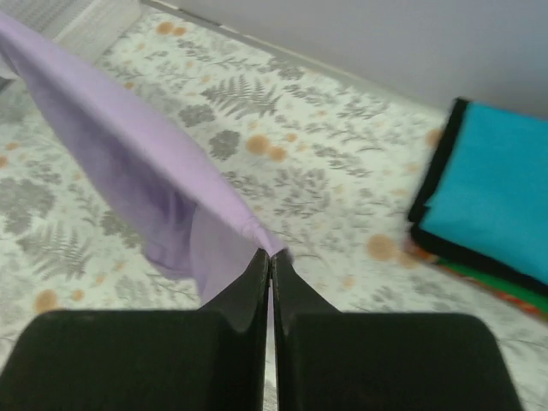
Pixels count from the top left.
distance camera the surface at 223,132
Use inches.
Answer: The surface at 223,132 lies at roughly 23.6 inches from the camera.
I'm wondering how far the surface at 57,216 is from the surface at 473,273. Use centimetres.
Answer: distance from the surface at 473,273 to the surface at 57,216 is roughly 65.4 centimetres
